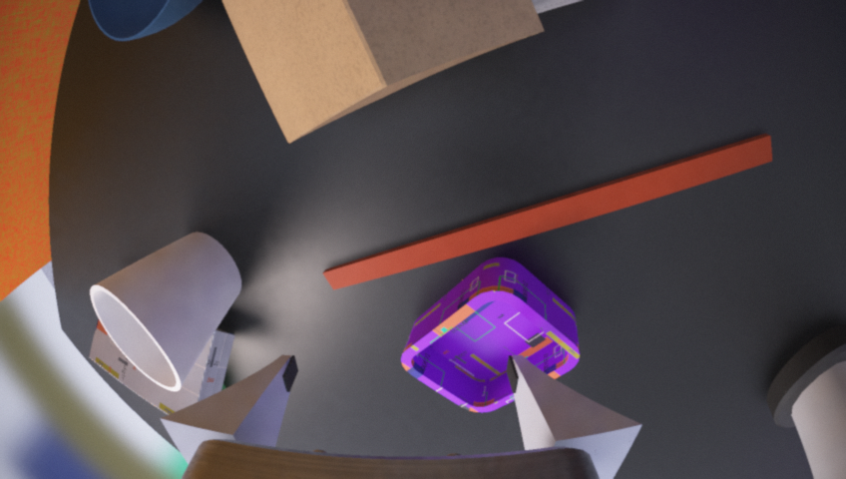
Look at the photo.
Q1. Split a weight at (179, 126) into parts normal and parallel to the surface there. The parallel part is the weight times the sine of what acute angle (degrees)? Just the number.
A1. 0

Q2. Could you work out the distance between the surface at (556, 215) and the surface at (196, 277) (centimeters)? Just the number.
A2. 19

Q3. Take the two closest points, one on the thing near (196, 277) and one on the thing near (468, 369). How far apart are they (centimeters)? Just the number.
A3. 11

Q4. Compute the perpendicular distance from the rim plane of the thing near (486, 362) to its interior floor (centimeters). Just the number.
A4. 2

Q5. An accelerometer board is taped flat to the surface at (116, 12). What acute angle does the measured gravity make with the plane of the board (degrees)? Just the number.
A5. 12

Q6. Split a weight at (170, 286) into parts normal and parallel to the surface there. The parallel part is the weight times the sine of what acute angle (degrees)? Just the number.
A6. 82

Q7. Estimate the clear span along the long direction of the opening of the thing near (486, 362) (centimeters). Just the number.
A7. 7

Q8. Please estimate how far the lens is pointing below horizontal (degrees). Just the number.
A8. 57

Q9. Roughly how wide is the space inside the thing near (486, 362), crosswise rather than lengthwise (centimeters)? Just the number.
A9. 5

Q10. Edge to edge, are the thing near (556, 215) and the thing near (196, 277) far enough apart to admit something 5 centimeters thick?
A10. yes

